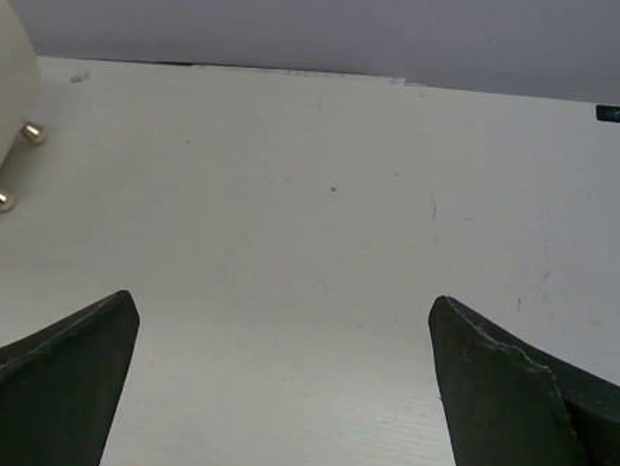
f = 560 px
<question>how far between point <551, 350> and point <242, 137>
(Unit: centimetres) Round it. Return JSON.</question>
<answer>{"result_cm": 43}</answer>
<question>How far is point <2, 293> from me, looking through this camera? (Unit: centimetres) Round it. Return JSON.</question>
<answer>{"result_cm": 55}</answer>
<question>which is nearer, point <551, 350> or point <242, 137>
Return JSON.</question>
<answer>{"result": "point <551, 350>"}</answer>
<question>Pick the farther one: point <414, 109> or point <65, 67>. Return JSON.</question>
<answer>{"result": "point <65, 67>"}</answer>
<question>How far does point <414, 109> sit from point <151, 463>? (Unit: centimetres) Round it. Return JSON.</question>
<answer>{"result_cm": 50}</answer>
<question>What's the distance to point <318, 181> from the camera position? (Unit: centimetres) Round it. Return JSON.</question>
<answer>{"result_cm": 62}</answer>
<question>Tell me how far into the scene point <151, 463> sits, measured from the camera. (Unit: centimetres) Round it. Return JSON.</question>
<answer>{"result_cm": 42}</answer>
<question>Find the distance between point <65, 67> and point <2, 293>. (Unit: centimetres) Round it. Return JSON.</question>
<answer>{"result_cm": 45}</answer>
